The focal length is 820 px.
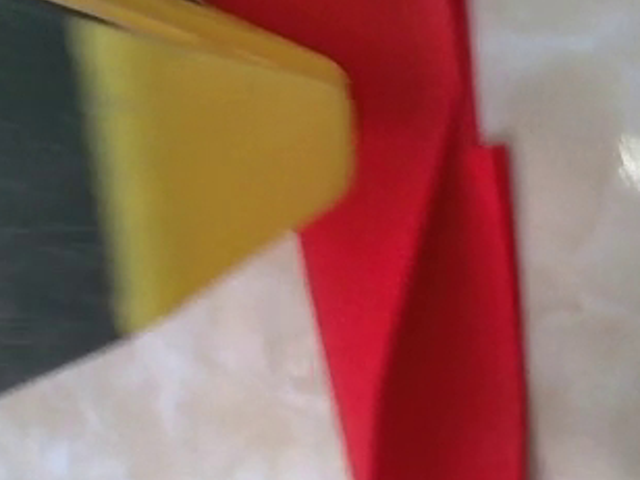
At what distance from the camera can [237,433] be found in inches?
6.27

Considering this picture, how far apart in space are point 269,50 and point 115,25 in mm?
43

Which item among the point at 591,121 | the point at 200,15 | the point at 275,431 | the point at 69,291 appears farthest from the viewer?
the point at 275,431

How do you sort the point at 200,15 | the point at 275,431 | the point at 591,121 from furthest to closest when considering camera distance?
1. the point at 275,431
2. the point at 200,15
3. the point at 591,121

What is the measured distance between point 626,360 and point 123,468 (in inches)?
4.92

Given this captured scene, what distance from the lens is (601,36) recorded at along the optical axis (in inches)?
4.28

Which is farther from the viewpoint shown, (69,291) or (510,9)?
(510,9)

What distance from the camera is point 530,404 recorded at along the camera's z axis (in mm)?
115

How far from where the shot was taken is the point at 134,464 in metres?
0.185

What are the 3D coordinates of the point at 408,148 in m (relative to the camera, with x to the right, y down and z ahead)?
(0.014, -0.014, 0.128)

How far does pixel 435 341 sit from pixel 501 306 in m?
0.013

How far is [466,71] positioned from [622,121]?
2.6 cm

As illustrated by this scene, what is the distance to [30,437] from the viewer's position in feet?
0.720

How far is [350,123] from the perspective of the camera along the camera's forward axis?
0.115 metres

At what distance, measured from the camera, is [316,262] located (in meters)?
0.143

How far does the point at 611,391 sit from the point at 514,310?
0.058ft

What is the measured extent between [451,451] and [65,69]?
0.257 ft

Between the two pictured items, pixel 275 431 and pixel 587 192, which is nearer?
pixel 587 192

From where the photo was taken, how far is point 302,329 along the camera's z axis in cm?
14.8

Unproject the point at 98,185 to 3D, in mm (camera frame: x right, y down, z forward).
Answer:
(-23, -5, 85)

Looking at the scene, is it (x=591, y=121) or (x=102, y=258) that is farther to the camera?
(x=591, y=121)

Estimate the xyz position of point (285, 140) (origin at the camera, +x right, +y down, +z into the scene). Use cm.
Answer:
(-0.4, -1.2, 10.4)

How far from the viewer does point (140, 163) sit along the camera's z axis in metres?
0.086
